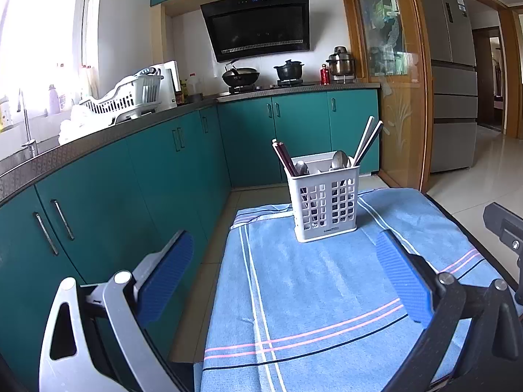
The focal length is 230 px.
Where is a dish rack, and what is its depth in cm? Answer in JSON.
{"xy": [323, 197], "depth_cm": 43.8}
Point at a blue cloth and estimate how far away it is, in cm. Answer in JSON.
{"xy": [319, 306], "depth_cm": 30.5}
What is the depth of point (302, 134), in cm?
173.4
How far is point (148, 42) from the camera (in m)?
1.44
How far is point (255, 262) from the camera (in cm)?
42.4
